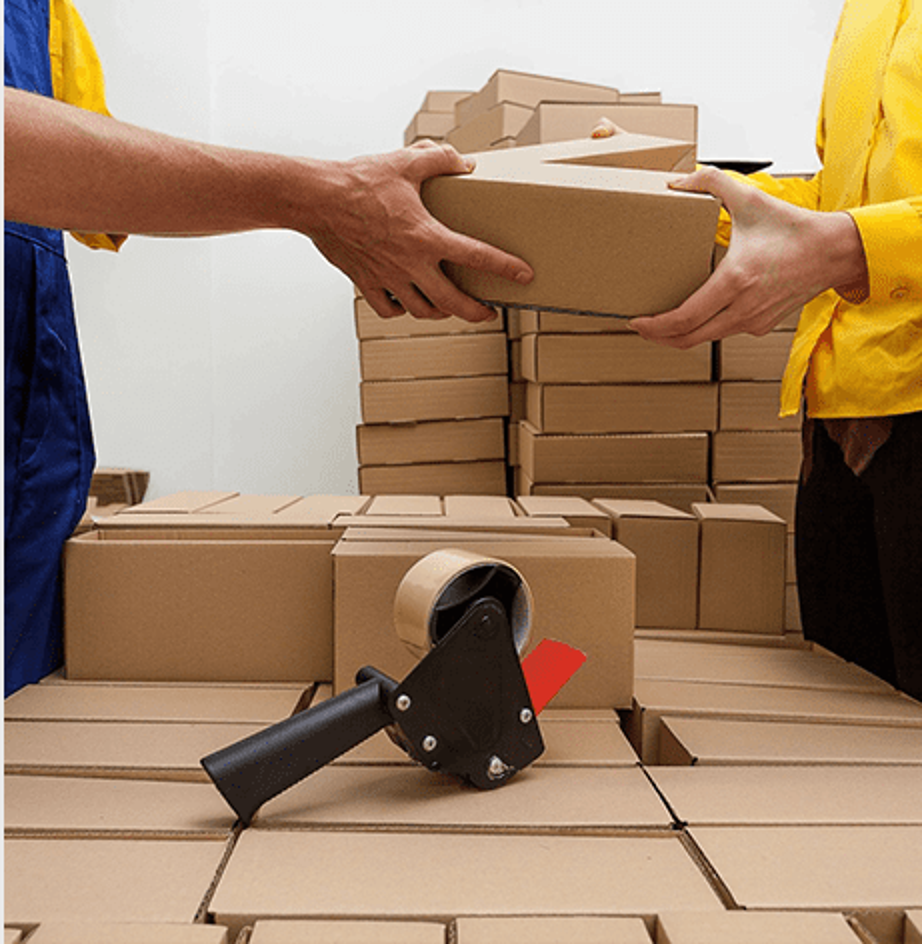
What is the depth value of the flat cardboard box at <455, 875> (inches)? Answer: 33.1
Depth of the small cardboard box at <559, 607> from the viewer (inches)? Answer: 44.6
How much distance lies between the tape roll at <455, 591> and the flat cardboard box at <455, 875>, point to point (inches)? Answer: 9.1
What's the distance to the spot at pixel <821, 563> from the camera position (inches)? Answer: 55.2
